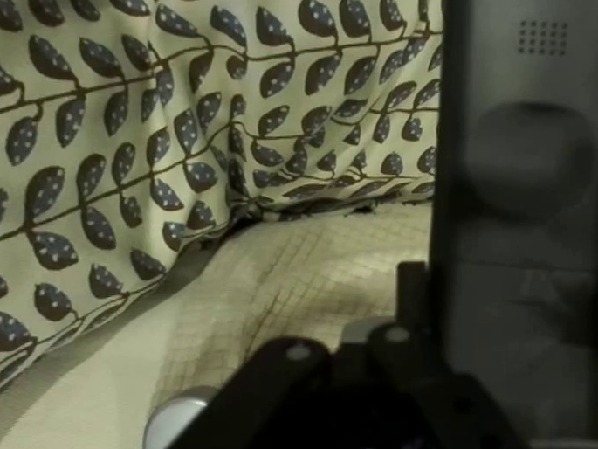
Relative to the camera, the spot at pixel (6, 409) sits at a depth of 11.1 inches.
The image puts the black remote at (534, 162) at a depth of 6.0 inches.
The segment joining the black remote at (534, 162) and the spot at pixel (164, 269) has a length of 7.7 inches.
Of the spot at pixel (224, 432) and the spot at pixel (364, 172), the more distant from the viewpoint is the spot at pixel (364, 172).
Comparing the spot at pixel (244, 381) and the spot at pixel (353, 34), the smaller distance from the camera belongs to the spot at pixel (244, 381).
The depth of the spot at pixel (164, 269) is 12.0 inches.
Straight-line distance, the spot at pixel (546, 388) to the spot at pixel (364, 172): 8.0 inches.
